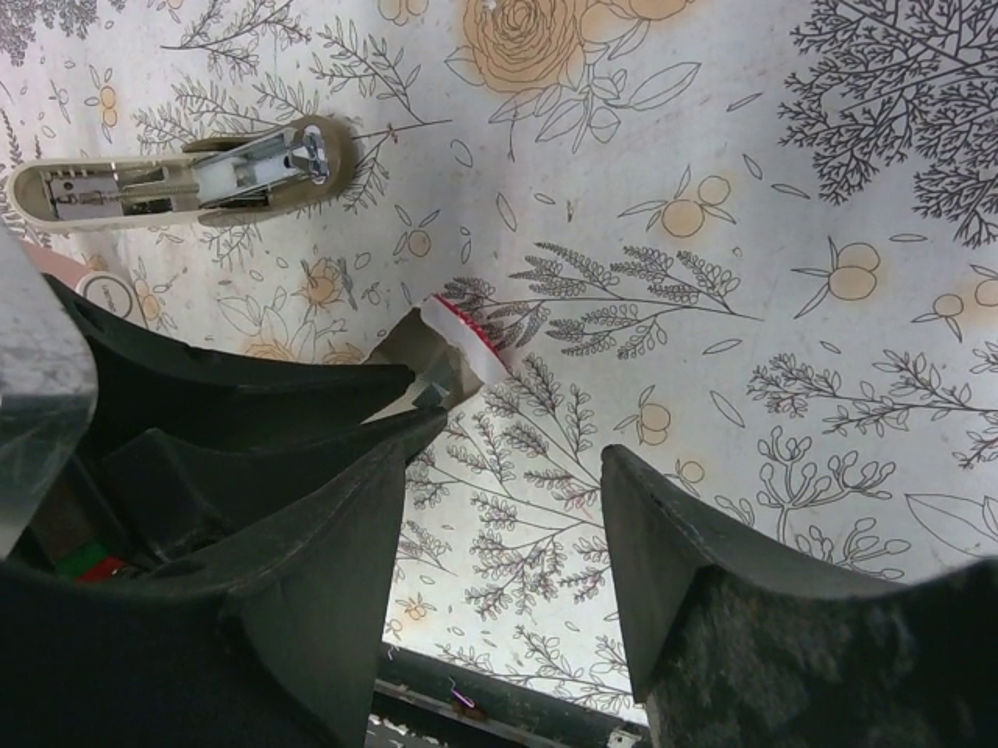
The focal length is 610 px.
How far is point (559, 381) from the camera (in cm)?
20.1
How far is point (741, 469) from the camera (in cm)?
18.2
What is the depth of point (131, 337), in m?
0.13
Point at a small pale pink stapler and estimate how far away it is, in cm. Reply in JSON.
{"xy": [173, 179], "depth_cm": 21.9}
